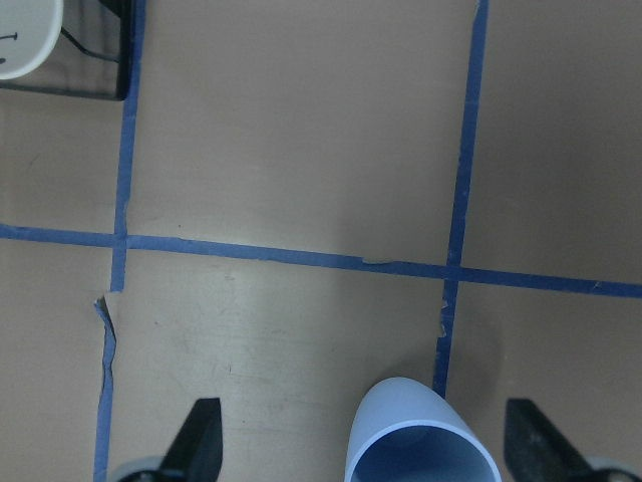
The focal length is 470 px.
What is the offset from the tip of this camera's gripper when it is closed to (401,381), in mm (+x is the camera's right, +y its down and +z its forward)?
(40, 36, 154)

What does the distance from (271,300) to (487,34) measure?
0.24 metres

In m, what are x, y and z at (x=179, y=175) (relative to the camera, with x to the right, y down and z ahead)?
(-0.104, -0.049, 0.335)

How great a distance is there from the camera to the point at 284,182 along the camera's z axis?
1.091ft

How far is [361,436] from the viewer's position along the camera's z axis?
25.2cm

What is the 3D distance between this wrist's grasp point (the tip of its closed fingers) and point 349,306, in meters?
0.17

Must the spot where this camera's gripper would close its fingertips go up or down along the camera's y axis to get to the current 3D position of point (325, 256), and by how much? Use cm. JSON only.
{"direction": "up", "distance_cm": 4.8}

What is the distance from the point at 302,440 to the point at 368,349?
0.08m

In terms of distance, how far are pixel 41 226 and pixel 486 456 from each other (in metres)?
0.33

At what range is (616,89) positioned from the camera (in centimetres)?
32.3

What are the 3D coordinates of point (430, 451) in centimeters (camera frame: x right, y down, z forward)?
(7.4, 14.3, 32.0)

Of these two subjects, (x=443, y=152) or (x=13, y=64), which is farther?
(x=443, y=152)

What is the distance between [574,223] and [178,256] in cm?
28.3

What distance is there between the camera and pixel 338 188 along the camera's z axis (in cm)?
33.2

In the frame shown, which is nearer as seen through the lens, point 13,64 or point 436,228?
point 13,64

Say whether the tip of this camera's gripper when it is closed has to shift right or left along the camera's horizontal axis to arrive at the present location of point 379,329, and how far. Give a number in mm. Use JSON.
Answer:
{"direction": "right", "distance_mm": 28}

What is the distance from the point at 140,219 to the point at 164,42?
12.7cm

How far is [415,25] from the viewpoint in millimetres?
325

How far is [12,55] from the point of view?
245 millimetres

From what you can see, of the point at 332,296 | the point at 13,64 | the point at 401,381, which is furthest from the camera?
the point at 332,296

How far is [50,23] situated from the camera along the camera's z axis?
255mm

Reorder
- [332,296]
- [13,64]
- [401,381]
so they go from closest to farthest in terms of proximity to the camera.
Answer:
[13,64] → [401,381] → [332,296]

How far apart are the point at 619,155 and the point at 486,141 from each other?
3.68 inches

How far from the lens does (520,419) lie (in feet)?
0.44

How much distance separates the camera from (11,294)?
342 mm

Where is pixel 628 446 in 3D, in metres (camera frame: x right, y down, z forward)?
(0.219, 0.146, 0.333)
